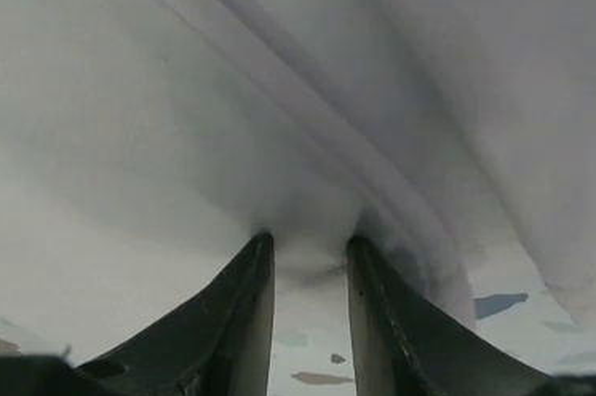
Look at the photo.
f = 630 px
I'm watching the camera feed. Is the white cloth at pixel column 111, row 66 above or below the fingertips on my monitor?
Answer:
above
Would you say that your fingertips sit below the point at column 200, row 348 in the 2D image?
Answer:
no
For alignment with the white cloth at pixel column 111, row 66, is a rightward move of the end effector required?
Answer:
no
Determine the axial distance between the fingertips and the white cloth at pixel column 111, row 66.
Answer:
6 mm
